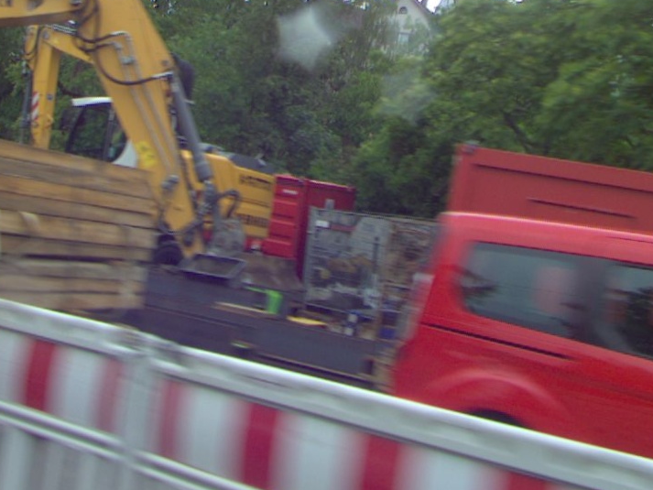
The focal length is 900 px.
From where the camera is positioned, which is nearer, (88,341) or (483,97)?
(88,341)

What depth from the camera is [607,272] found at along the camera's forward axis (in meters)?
5.08

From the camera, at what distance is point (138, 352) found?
7.84 meters

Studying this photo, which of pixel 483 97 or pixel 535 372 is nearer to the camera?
pixel 535 372

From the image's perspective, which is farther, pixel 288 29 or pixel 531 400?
pixel 288 29

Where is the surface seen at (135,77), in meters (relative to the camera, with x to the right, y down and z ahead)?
(-2.50, -2.09, 11.47)

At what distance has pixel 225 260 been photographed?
37.7ft

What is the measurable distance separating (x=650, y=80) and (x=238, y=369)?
9228mm

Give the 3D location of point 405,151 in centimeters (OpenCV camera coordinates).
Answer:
(172, -203, 2070)

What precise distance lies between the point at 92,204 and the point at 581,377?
3.21m

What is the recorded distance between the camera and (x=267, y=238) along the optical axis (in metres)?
15.3

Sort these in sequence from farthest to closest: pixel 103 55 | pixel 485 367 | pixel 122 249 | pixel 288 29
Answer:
1. pixel 288 29
2. pixel 103 55
3. pixel 122 249
4. pixel 485 367

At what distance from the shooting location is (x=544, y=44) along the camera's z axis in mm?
16201

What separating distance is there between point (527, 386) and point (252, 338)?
2728 millimetres

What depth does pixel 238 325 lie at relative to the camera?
8.55 metres

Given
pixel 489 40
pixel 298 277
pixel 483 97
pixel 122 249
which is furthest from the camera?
pixel 483 97

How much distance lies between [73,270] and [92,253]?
0.71 ft

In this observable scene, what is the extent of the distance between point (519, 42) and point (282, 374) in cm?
1031

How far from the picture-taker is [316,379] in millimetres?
8012

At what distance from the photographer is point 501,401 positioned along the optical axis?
516cm

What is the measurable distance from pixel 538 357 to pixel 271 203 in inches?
412

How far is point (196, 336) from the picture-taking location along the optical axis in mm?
7191

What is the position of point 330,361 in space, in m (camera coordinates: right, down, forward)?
(0.01, 0.99, 8.12)
